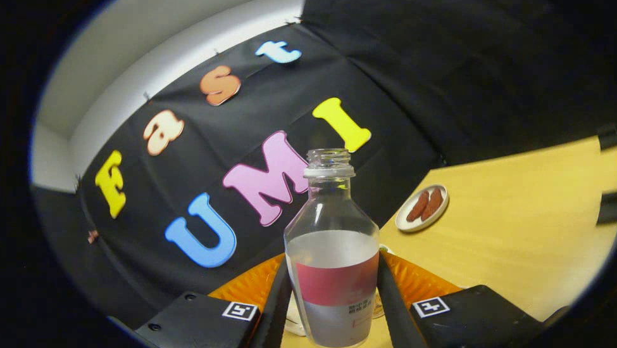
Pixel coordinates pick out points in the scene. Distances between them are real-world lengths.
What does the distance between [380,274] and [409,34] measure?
107.2 centimetres

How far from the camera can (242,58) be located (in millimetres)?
963

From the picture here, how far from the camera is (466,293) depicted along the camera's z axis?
0.181 ft

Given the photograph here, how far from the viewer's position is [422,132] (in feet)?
3.204

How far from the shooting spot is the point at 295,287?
0.378ft

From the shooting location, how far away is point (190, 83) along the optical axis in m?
0.891

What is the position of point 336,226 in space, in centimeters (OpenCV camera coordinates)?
(1.5, 3.3, 11.0)

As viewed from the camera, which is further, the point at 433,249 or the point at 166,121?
the point at 166,121

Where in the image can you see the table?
[513,237]

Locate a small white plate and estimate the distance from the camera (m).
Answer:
(406, 223), 0.595 m

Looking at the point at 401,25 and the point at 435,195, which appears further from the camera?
the point at 401,25

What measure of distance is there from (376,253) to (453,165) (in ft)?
3.771

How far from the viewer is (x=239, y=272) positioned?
722mm

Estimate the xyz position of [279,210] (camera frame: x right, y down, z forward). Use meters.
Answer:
(-0.116, 0.161, 0.798)

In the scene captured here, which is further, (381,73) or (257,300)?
(381,73)

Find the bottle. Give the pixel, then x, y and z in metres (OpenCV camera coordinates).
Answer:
(333,262), at (0.012, 0.055, 0.102)

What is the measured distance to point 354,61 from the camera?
3.384 feet

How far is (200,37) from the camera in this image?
1.035 m

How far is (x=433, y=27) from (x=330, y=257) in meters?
1.034

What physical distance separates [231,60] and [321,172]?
1200mm
